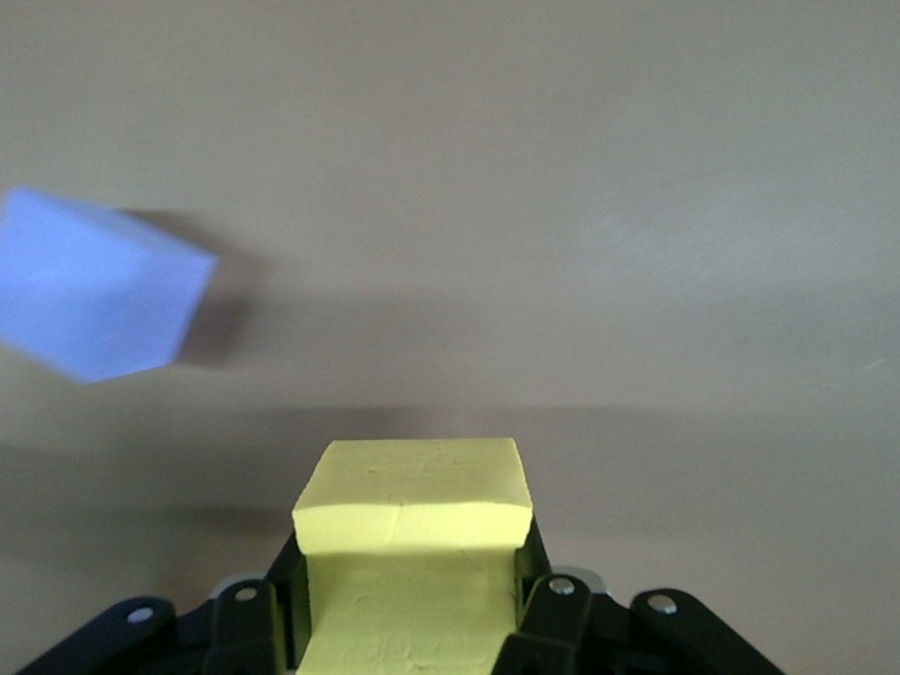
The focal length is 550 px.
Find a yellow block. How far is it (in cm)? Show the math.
Location: (411, 526)
Edge pixels: (308, 556), (512, 556)
Apparent size = 512 - 308 = 204 px
True size ~ 5.0 cm
Distance from the camera = focal length * true size / apparent size = 550 * 5.0 / 204 = 13.5 cm
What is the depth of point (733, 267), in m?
0.263
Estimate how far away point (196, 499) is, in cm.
28.4
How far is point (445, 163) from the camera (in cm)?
26.4
